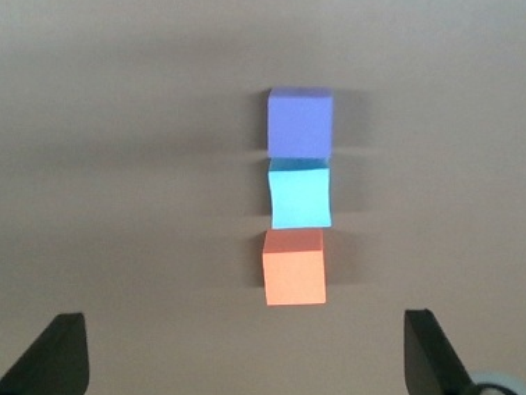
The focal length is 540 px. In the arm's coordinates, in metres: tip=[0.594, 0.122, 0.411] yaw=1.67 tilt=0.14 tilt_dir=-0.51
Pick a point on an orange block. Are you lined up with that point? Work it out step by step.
Orange block: at (292, 252)
Where the gripper would land: (297, 98)
Offset right in the picture ≈ -0.006 m
Offset up in the picture ≈ -0.161 m
Picture right, in the arm's axes = (cos(yaw), sin(yaw)) = (cos(1.67), sin(1.67)) = (-0.099, 0.995)
Picture up, in the arm's axes = (-sin(yaw), cos(yaw)) = (-0.995, -0.099)
Move = offset right · picture right + offset up · picture up = -0.006 · (-0.099, 0.995) + (-0.161) · (-0.995, -0.099) = (0.161, 0.010) m
New position = tip + move = (0.594, 0.122) + (0.161, 0.010) = (0.755, 0.132) m
Length of the move = √(0.161² + 0.010²) = 0.161 m
Lined up (within 0.02 m)? 0.161 ≥ 0.02, so no
